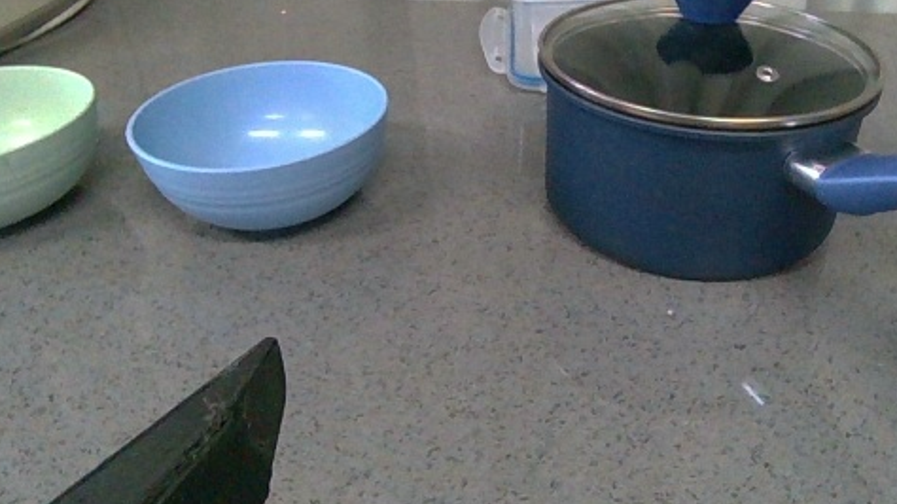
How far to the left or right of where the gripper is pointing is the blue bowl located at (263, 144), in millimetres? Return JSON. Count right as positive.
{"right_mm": -161}
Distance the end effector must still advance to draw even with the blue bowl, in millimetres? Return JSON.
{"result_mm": 332}
